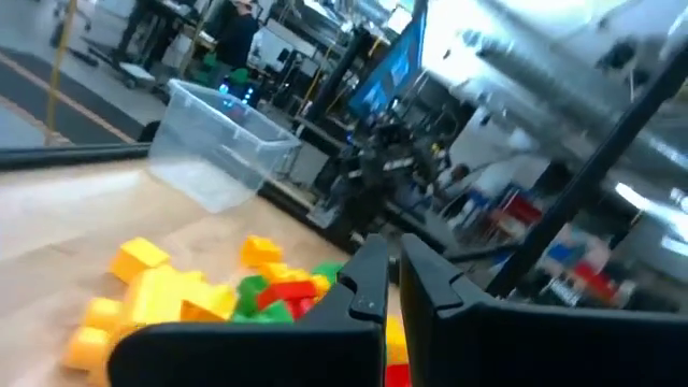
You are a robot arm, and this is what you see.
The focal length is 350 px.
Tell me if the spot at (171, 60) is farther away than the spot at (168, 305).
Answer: Yes.
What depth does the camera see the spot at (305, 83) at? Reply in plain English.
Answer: Approximately 3.84m.
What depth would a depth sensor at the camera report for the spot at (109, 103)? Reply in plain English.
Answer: 2.76m from the camera.
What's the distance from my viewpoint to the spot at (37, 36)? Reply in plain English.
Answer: Roughly 3.07m.
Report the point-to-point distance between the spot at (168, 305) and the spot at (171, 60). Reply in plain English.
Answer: I get 4.10m.
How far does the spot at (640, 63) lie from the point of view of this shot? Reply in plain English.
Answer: It's about 3.24m away.
